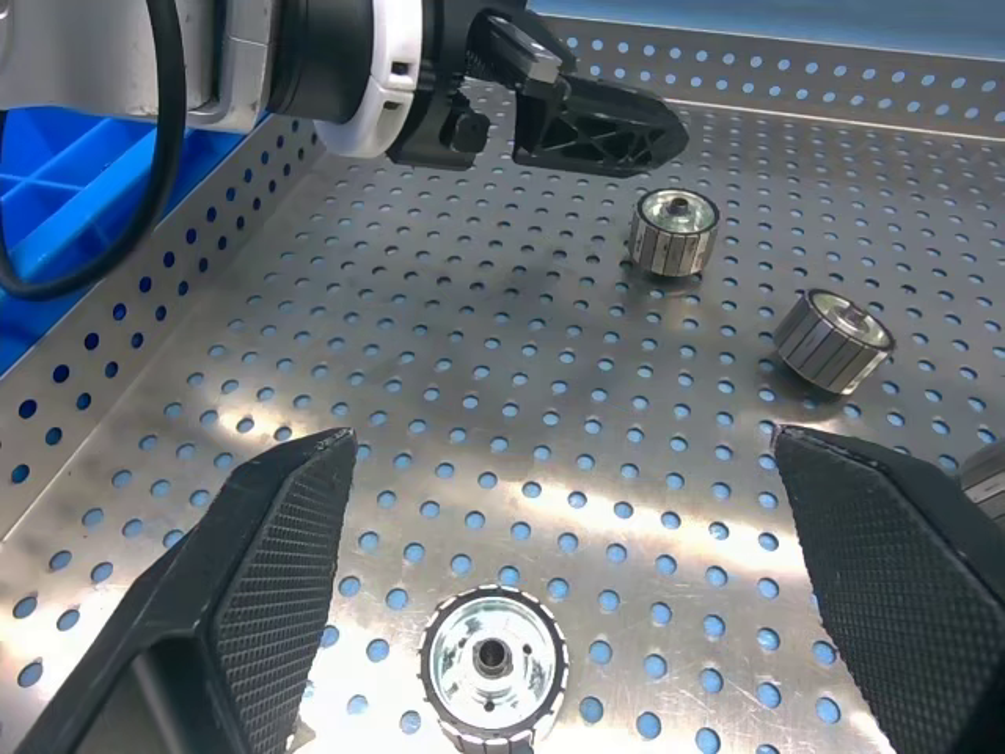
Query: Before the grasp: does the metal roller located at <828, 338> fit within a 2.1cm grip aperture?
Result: No.
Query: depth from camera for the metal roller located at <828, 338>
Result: 230mm.
